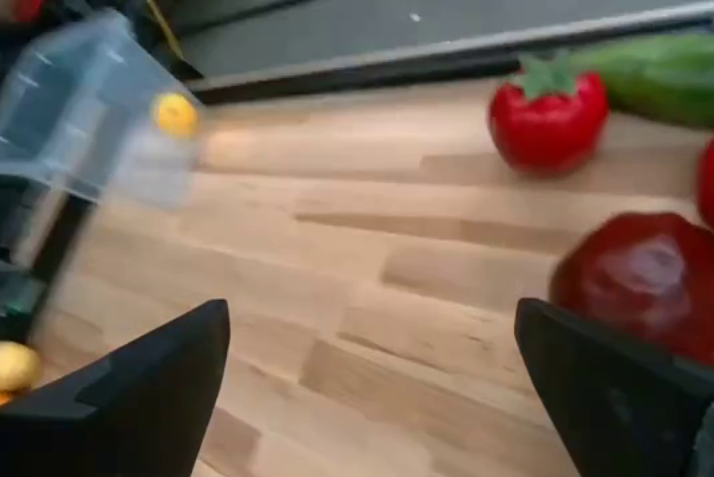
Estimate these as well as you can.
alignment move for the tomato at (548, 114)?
10.9 cm right, 3.7 cm up
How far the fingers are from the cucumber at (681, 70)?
Approximately 24.8 cm
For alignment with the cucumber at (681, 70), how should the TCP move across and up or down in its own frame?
17.8 cm right, 6.1 cm up
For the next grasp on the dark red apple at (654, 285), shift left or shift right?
Right
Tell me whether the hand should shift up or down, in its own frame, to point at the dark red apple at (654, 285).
Down
